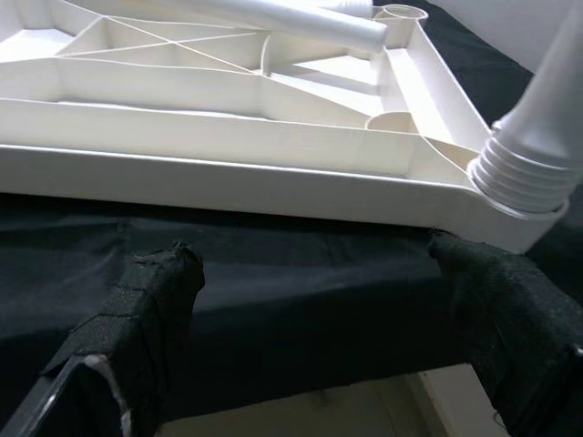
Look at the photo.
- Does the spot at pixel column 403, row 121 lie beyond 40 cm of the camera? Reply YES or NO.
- NO
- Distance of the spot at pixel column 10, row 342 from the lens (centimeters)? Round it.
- Approximately 16 cm
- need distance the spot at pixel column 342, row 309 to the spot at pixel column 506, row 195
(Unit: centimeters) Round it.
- Approximately 10 cm
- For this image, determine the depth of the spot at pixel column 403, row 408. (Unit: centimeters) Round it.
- Approximately 82 cm
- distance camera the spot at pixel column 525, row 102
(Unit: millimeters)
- Approximately 167 mm
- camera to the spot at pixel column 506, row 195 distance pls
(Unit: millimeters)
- Approximately 183 mm
